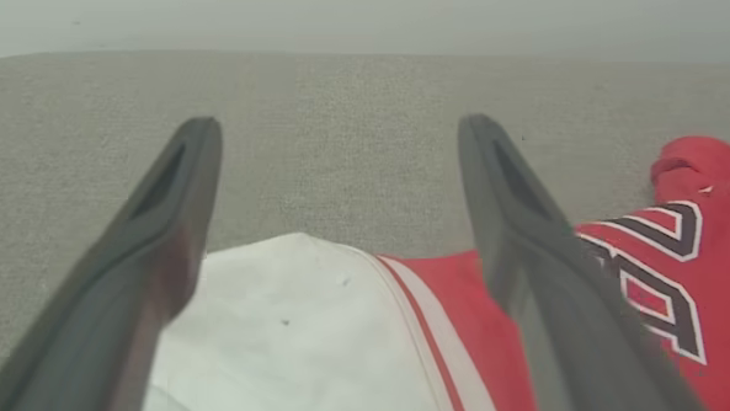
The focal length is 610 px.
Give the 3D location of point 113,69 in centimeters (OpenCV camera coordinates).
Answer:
(-19.4, -10.3, 45.0)

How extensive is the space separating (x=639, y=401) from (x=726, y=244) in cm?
22.4

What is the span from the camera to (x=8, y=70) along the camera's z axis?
452 millimetres

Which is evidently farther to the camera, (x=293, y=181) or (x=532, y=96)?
(x=532, y=96)

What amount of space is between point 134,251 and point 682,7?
0.71 meters

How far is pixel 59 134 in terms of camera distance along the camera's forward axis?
374 mm

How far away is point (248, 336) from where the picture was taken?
22.9 cm

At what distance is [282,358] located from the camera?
0.741ft

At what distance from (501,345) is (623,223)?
0.266 feet

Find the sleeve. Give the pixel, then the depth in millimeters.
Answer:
[303, 334], 229 millimeters

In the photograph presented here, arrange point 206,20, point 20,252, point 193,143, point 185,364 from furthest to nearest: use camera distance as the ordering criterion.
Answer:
point 206,20
point 20,252
point 185,364
point 193,143

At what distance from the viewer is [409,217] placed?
0.32 m

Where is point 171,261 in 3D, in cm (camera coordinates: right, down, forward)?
(-2.6, 0.7, 8.4)

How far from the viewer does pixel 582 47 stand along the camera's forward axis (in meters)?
0.67

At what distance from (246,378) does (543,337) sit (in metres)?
0.17

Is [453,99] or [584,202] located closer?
[584,202]

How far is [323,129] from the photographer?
381 mm

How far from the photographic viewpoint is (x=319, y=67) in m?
0.46
